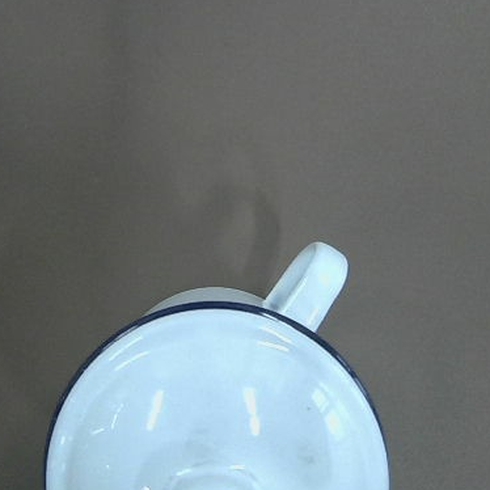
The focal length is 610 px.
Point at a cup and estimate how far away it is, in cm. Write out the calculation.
Pixel: (214, 409)
Endpoints: (72, 379), (358, 379)
Apparent size = 358 - 72 = 286 px
Real size: about 8.5 cm
Depth = focal length * real size / apparent size = 610 * 8.5 / 286 = 18.1 cm
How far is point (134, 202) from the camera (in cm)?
29.3
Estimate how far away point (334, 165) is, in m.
0.289
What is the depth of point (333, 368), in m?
0.179
